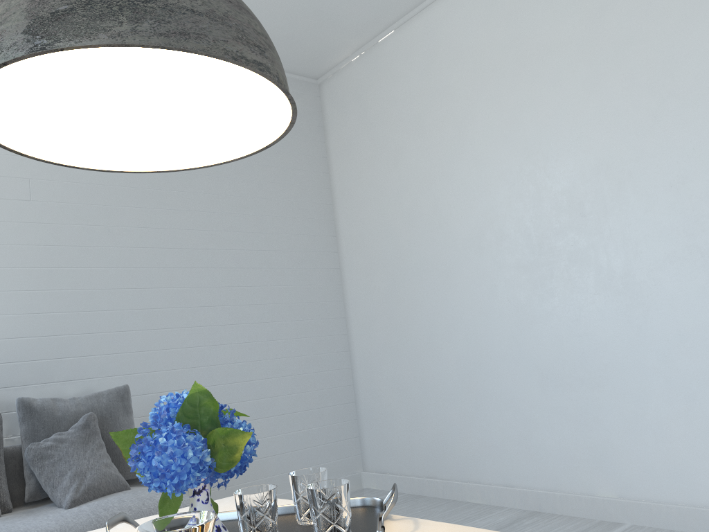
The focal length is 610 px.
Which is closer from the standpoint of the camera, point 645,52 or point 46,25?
point 46,25

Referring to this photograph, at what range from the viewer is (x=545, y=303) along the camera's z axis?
387 centimetres

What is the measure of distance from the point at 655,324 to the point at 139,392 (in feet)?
10.8

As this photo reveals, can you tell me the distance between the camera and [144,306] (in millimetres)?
4342

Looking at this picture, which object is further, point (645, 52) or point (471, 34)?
point (471, 34)

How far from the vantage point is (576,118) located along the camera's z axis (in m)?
3.69

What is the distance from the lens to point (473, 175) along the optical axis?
4315mm

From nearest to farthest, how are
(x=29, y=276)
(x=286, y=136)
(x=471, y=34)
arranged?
1. (x=29, y=276)
2. (x=471, y=34)
3. (x=286, y=136)

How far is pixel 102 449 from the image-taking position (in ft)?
11.1

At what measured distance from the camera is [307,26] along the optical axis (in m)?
4.78

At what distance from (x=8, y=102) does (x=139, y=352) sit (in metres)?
3.25

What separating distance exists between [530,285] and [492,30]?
1.76 meters

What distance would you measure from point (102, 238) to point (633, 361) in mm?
3483

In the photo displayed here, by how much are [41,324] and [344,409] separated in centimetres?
248

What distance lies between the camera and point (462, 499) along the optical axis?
438cm

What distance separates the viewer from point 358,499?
5.11 feet

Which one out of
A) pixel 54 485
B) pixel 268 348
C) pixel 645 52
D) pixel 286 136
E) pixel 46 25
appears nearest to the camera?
pixel 46 25

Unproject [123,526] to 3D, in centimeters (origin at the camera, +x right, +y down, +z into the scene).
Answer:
(-64, 69, 170)

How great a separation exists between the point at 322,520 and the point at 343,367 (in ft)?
13.4

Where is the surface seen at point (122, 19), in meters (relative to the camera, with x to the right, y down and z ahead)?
(-0.35, -0.39, 0.93)

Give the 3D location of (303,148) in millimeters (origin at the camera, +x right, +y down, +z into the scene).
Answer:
(-455, -1149, 5492)

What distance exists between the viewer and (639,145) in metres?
3.40

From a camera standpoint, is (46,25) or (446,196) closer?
(46,25)
